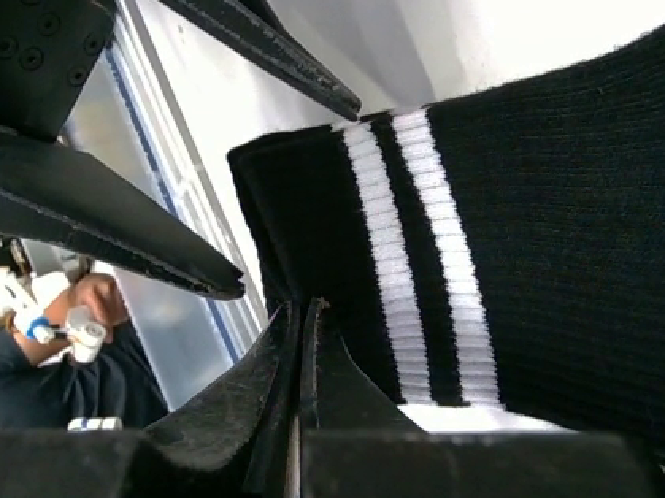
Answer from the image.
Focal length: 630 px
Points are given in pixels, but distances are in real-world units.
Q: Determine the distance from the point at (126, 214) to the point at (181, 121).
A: 18.1 cm
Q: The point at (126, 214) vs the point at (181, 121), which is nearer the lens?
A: The point at (126, 214)
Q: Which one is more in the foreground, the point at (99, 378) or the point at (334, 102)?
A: The point at (334, 102)
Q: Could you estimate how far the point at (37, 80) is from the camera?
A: 16.3 cm
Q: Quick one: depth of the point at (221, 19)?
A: 11.9 cm
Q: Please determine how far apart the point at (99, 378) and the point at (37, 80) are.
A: 111.6 cm
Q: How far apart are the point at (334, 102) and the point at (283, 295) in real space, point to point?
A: 5.3 cm
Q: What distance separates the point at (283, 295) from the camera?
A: 15.8 cm
